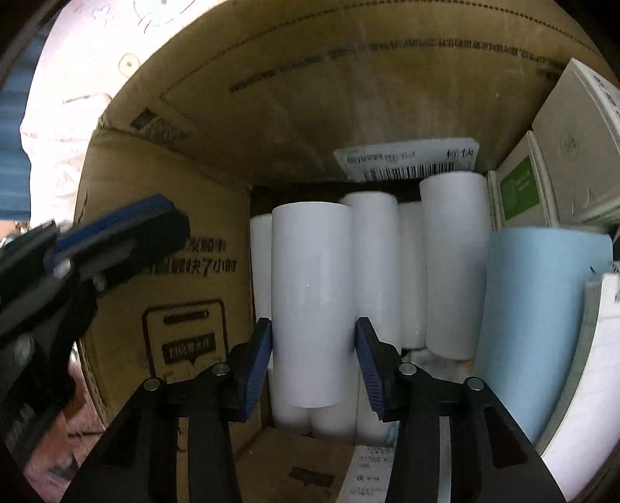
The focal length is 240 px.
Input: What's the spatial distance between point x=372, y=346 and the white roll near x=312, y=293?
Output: 3.5 centimetres
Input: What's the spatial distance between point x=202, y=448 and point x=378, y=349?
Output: 7.6 centimetres
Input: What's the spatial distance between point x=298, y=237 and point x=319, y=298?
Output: 2.9 centimetres
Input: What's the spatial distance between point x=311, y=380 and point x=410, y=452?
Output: 6.7 centimetres
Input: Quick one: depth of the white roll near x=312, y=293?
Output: 10.5 centimetres
